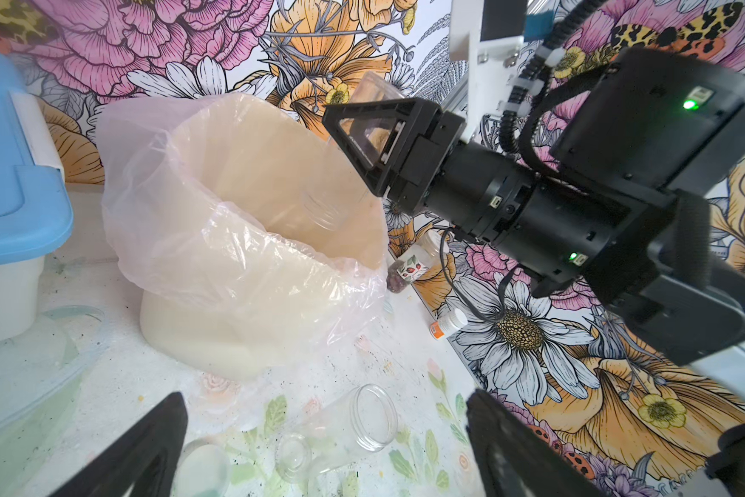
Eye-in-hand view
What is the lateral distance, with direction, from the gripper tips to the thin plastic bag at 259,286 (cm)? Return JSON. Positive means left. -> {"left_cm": 5.3}
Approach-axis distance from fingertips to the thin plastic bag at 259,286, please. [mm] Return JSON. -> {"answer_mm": 115}
